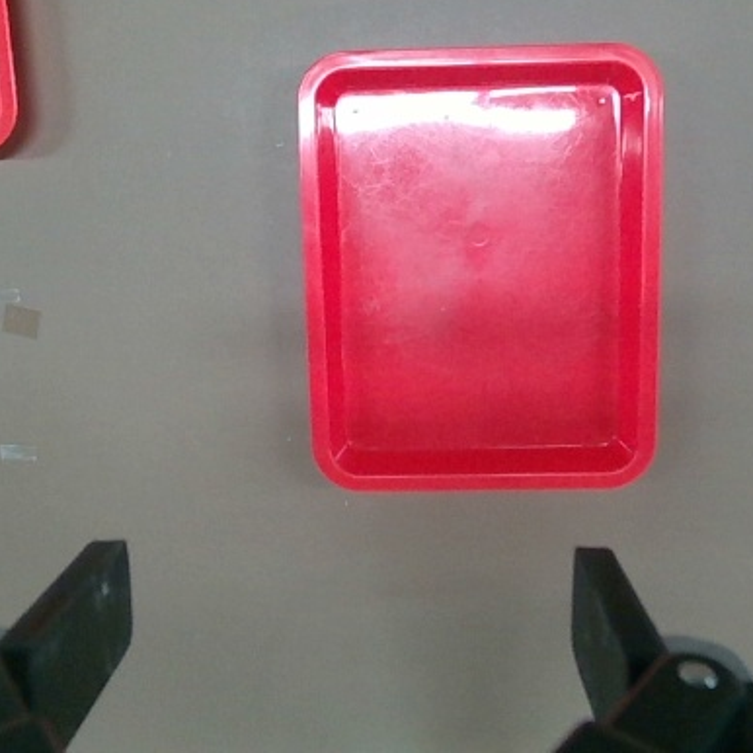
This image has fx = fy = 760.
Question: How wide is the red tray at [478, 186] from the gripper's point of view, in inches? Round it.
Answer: 10 in.

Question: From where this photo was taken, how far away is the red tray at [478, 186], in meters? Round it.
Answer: 0.58 m.

